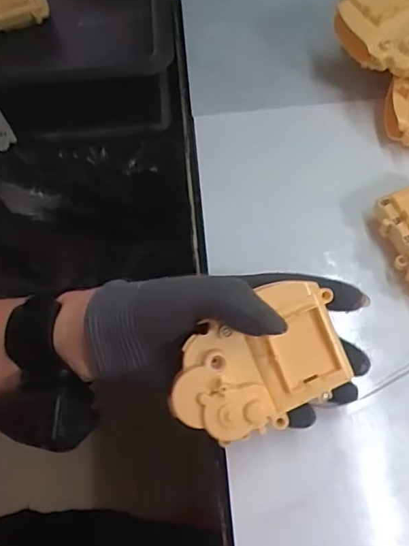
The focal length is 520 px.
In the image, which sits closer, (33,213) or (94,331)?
(94,331)

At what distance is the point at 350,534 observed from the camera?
0.946ft

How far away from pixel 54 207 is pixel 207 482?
350mm

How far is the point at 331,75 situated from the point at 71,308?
11.83 inches

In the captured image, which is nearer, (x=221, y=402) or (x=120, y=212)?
(x=221, y=402)

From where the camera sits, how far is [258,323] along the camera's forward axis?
0.258 metres

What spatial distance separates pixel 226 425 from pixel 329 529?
3.61 inches

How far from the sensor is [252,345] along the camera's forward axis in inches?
10.89

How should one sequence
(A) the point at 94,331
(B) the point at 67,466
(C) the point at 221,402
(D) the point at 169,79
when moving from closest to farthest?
(C) the point at 221,402 → (A) the point at 94,331 → (D) the point at 169,79 → (B) the point at 67,466

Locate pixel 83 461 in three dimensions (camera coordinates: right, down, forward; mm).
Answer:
(-130, 203, 555)

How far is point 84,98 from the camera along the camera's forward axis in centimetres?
46.4

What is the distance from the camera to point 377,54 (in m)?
0.388

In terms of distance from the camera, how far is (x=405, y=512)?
0.292m

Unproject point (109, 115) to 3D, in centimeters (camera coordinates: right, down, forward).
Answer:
(-8.8, -14.5, 48.7)

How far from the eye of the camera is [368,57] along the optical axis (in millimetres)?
395

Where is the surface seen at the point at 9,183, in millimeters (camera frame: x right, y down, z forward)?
(-207, -95, 565)

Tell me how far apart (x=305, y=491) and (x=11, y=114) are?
403 millimetres

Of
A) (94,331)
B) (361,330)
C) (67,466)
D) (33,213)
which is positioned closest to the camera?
(94,331)

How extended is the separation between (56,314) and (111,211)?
290mm

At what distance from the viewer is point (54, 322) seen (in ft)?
1.031

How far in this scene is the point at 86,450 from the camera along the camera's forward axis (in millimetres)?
554

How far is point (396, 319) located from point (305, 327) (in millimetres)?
107

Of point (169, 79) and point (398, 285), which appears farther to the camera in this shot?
point (169, 79)
